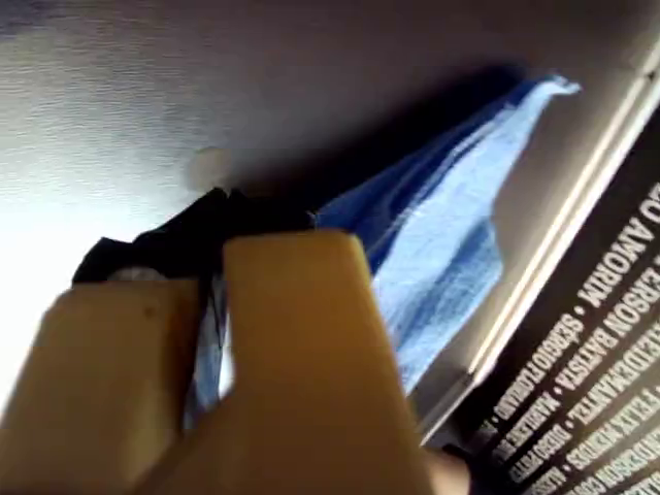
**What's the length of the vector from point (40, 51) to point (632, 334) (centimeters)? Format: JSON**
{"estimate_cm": 73.3}

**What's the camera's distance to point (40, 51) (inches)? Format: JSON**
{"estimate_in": 5.7}

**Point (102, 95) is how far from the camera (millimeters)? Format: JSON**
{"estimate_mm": 162}

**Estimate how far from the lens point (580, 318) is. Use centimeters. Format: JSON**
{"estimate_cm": 72.6}

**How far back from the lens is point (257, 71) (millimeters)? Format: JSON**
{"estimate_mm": 191}

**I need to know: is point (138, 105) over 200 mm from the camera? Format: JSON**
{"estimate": false}

